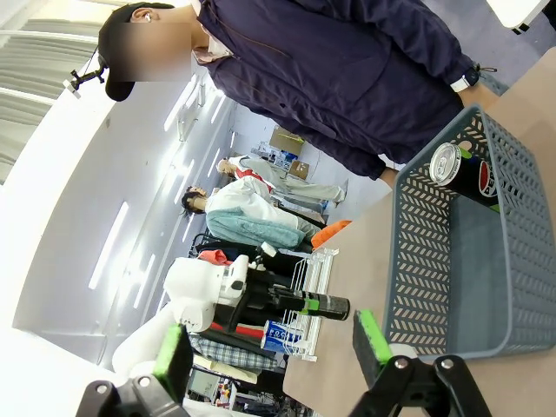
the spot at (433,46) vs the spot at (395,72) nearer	the spot at (433,46)
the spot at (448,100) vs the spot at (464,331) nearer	the spot at (464,331)
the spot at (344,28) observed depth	50.3 centimetres
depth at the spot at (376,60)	52.8 centimetres
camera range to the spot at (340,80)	57.0 centimetres
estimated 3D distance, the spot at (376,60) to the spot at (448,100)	17.9 centimetres
